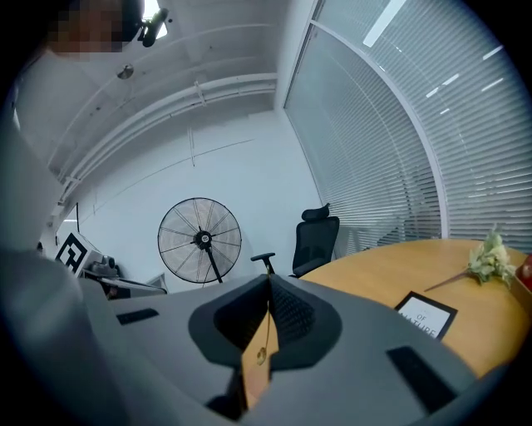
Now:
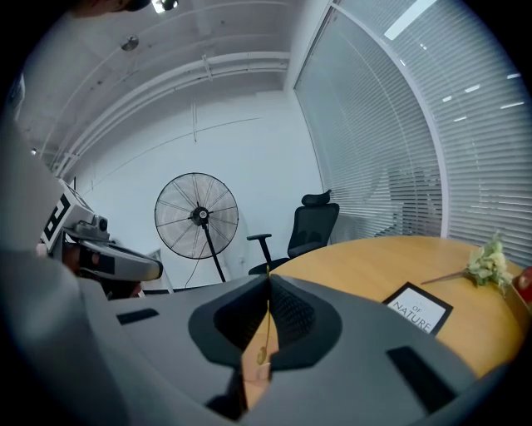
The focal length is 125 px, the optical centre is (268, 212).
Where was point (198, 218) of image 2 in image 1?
[200, 242]
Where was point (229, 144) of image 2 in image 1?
[227, 167]
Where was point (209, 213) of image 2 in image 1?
[211, 236]
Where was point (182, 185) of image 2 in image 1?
[183, 211]
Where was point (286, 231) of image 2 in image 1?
[289, 249]
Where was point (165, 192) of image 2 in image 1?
[166, 219]
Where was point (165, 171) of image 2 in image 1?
[166, 197]
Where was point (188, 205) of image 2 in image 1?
[190, 230]
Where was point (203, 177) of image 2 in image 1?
[203, 201]
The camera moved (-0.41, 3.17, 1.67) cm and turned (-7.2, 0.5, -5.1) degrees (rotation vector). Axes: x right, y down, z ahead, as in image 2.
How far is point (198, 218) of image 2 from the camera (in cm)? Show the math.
Same point in image 1: (200, 242)
Lens distortion: too large to triangulate
Estimated depth: about 104.6 cm
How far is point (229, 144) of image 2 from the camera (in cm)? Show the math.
Same point in image 1: (227, 167)
Lens distortion: too large to triangulate
Estimated depth: about 136.9 cm
